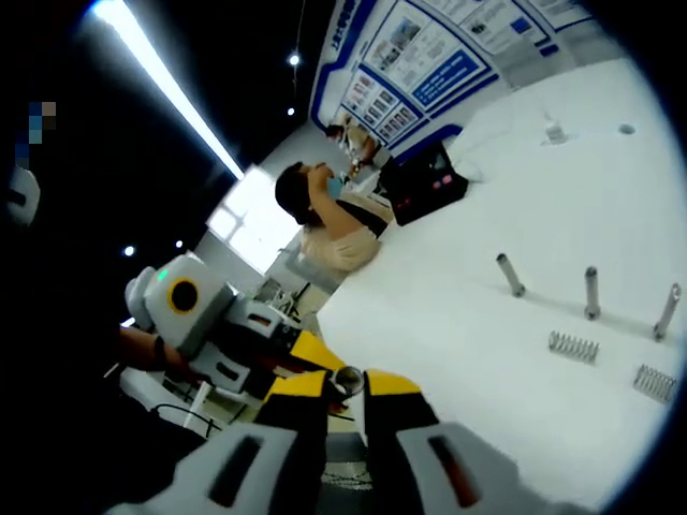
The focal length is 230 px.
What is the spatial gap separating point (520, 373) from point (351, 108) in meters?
3.826

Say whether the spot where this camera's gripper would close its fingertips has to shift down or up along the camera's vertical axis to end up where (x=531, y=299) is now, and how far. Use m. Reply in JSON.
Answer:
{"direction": "up", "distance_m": 0.027}

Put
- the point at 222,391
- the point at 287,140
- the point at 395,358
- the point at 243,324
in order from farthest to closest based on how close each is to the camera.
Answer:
the point at 287,140, the point at 395,358, the point at 243,324, the point at 222,391

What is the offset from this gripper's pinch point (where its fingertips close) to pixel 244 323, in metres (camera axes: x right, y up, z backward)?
(-0.085, 0.017, -0.035)

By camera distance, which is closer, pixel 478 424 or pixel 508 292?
pixel 478 424

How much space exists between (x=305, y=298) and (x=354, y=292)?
383.3 cm

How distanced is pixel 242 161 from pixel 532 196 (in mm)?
4781

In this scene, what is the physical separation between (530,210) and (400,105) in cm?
291.7

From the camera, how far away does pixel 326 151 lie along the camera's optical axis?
419.7 centimetres

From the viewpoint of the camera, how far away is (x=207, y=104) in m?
2.016

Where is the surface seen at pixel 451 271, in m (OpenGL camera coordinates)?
(0.160, -0.009, -0.321)

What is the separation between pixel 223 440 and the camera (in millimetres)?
45

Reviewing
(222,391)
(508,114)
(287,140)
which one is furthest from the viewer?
(287,140)

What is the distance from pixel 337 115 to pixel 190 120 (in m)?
2.691

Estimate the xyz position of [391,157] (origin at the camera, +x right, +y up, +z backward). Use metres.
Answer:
(0.474, 1.166, -2.187)

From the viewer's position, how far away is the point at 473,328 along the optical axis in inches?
8.68

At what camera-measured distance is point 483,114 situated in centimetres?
66.5

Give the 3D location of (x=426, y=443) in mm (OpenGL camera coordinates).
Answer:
(22, -49, -45)

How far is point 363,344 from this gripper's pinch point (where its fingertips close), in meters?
0.269

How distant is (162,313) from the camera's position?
120 mm

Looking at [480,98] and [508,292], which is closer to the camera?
[508,292]

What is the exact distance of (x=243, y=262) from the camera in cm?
416.5

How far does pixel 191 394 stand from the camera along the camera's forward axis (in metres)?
3.087

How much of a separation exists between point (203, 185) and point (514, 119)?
14.671 feet

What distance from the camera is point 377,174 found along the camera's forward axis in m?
1.995

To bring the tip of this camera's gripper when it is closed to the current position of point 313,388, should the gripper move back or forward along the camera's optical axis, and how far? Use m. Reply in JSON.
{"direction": "back", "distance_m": 0.042}

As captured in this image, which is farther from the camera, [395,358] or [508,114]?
[508,114]
